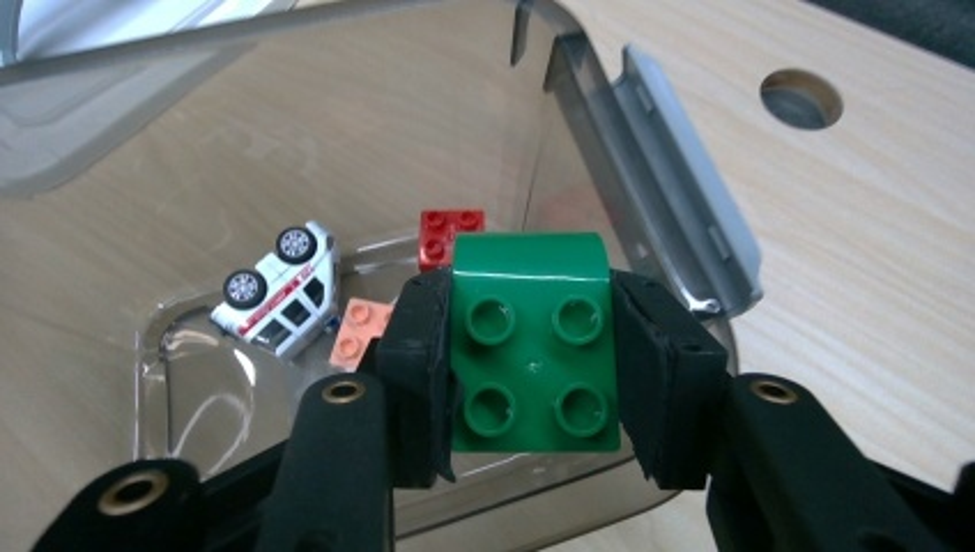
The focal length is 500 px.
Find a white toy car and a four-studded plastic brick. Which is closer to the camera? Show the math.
White toy car: pixel (279, 307), depth ≈ 21.1 cm
Four-studded plastic brick: pixel (442, 224), depth ≈ 24.5 cm
Depths: 21.1 < 24.5
Closer: white toy car
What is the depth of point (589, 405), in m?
0.094
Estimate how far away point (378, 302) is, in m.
0.254
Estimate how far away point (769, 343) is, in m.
0.246
